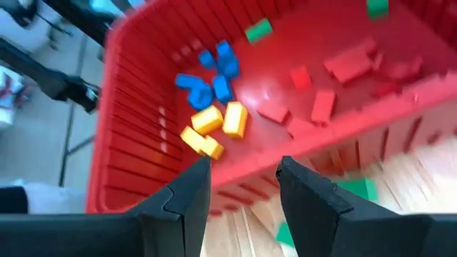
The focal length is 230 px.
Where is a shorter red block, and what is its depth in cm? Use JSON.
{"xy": [325, 97], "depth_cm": 41.7}
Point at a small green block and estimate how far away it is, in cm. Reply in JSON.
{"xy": [360, 186], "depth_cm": 30.6}
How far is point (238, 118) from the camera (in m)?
0.458
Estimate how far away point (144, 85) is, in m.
0.497
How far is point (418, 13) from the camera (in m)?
0.397
